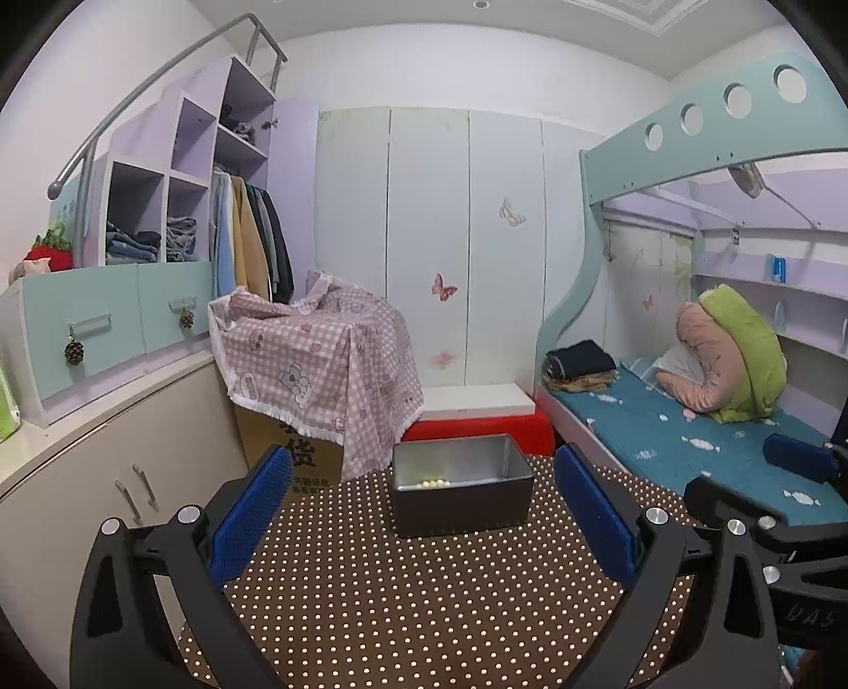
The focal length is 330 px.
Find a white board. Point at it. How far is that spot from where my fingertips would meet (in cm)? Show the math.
Where the fingertips would meet: at (425, 441), depth ~ 13.1 cm
White board: at (428, 159), depth ~ 143.1 cm
Forward = object depth - fingertip depth = 143.1 - 13.1 = 130.0 cm
Right of the fingertips ~ 1.3 cm
Down from the fingertips ~ -101.3 cm
Total distance = sqrt(forward**2 + right**2 + down**2) = sqrt(130.0**2 + 1.3**2 + (-101.3)**2) = 164.8 cm
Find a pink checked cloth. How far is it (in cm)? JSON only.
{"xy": [328, 364], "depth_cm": 84.0}
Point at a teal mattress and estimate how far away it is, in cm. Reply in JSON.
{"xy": [640, 424], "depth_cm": 106.9}
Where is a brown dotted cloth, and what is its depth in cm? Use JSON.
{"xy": [345, 603], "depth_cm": 22.2}
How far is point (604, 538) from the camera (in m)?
0.071
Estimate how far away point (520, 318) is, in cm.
164.6
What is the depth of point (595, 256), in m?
1.539
